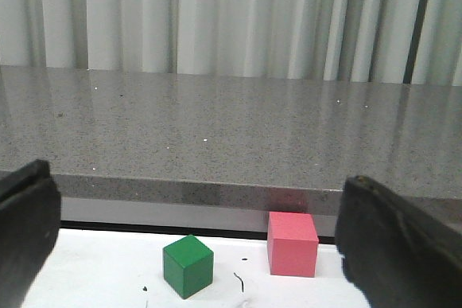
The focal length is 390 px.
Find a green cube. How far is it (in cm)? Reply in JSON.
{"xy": [187, 257], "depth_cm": 49.4}
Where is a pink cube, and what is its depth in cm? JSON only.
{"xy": [293, 241], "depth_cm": 51.6}
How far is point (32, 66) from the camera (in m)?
1.229
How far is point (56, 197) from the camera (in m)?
0.094
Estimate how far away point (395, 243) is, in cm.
7.8
